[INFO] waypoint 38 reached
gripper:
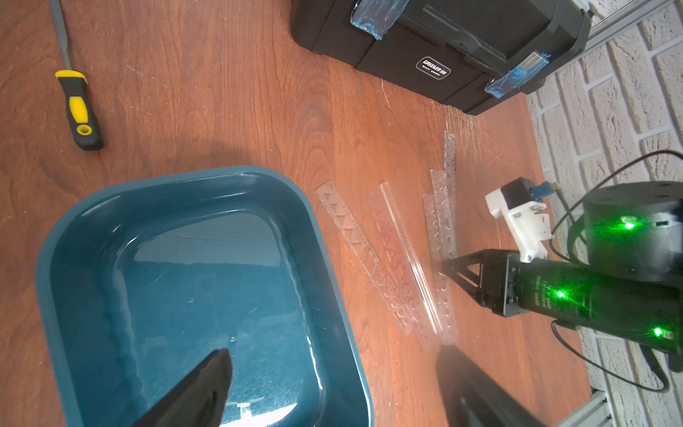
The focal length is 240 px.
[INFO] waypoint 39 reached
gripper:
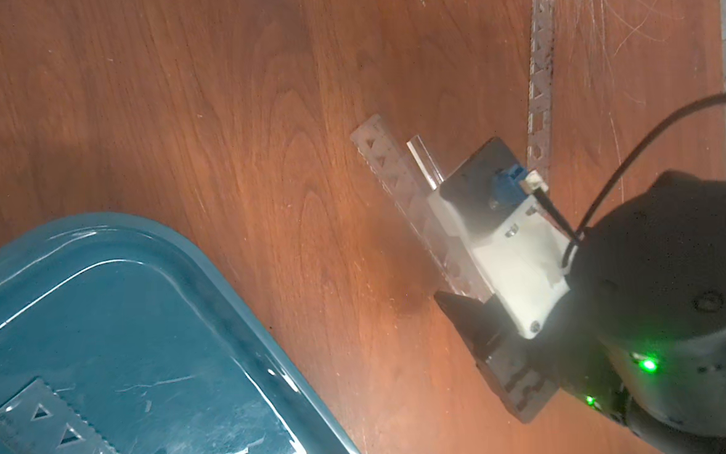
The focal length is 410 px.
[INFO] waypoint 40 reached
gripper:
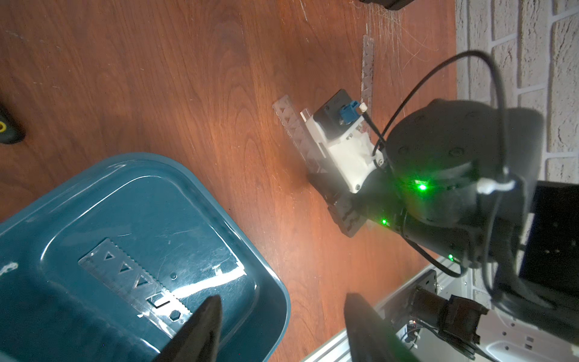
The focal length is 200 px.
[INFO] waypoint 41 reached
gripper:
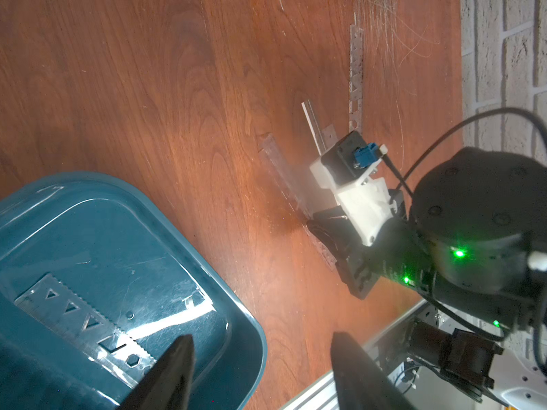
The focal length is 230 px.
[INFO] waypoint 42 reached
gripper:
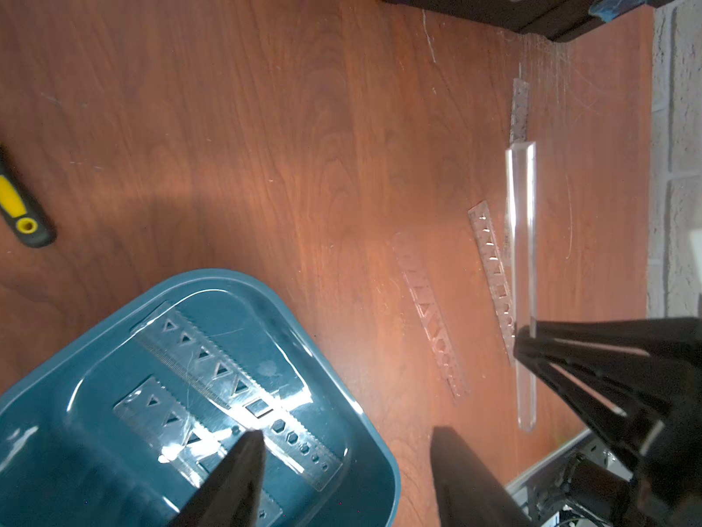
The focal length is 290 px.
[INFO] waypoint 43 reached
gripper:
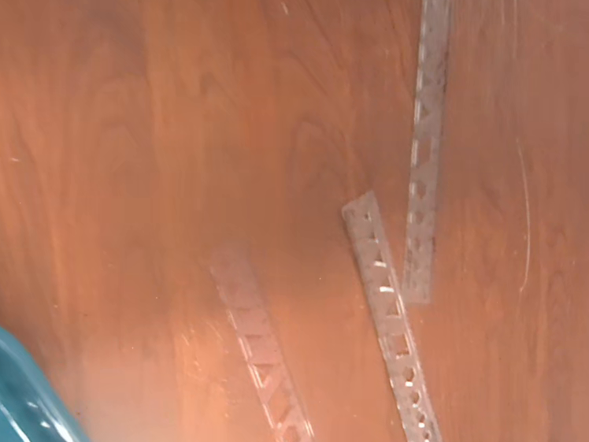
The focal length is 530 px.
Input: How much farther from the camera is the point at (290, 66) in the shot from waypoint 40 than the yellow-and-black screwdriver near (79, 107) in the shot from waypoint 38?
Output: 0.109 m
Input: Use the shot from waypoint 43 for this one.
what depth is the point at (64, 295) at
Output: approximately 0.255 m
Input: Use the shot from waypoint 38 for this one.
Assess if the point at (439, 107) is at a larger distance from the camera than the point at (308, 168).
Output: yes
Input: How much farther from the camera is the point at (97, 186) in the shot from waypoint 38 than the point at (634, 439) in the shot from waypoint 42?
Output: 0.049 m
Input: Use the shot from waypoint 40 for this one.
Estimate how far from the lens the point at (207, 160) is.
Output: approximately 0.248 m
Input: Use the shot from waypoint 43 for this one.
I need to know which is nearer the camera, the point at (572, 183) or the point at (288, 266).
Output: the point at (288, 266)
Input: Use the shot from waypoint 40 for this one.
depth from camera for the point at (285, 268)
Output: approximately 0.312 m
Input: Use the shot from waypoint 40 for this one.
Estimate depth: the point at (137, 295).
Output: approximately 0.218 m
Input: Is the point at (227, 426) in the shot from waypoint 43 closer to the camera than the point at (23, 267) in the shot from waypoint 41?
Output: no
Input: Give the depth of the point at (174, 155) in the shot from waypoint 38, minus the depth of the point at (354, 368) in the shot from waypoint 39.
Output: -0.074 m
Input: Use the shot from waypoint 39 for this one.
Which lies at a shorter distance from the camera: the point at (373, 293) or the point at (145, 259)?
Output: the point at (145, 259)
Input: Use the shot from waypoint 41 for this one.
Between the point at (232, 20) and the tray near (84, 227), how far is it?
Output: approximately 0.255 m
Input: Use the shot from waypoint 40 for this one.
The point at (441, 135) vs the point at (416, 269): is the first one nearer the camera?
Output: yes
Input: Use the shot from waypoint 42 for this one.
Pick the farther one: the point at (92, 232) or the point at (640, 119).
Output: the point at (640, 119)
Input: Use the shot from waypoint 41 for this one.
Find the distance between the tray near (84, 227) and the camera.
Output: approximately 0.198 m
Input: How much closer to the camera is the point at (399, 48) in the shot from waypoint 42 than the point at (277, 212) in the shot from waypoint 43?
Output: 0.063 m
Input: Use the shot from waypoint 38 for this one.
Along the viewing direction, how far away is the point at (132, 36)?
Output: approximately 0.227 m
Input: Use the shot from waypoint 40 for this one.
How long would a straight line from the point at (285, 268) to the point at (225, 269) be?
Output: approximately 0.093 m
